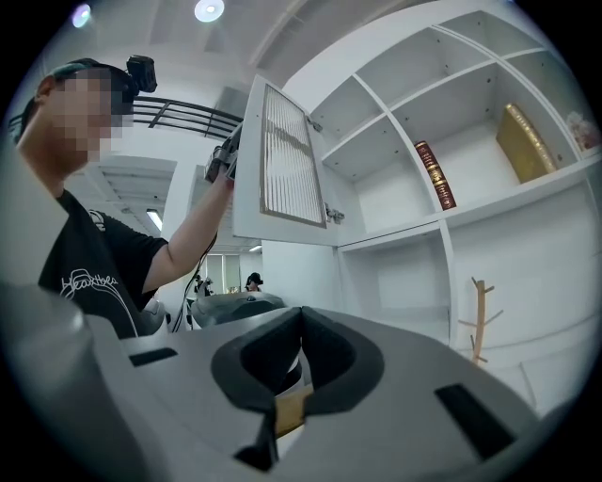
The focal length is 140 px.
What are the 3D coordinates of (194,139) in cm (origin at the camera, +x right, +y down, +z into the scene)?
(-122.1, -113.6, 120.0)

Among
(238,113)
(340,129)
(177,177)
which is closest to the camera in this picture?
(340,129)

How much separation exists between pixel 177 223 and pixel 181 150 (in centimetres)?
84.3

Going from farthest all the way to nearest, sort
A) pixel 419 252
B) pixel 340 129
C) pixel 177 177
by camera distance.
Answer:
pixel 177 177, pixel 340 129, pixel 419 252

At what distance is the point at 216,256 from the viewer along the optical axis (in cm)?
539.0

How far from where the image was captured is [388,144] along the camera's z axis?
389 mm

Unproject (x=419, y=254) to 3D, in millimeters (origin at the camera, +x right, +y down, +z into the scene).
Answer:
(404, 54, 403)

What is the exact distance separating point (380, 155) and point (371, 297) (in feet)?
1.712

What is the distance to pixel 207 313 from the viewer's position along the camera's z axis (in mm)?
527

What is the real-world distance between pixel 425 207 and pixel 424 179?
24.3cm

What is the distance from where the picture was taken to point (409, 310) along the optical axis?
0.391 metres

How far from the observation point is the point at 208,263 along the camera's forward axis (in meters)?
5.132

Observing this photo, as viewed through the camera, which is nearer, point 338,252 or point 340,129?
point 338,252

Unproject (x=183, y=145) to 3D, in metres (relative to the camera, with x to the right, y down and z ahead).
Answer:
(-1.276, -1.020, 1.118)

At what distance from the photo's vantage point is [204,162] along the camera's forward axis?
49.35 inches

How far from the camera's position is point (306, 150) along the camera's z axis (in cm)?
43.5

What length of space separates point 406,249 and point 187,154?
1964mm

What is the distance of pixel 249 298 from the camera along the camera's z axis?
0.615 metres

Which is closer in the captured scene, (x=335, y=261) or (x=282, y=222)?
(x=282, y=222)

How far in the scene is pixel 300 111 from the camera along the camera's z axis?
0.497 m

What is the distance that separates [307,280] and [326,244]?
540 mm

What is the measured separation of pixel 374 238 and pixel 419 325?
0.899 ft
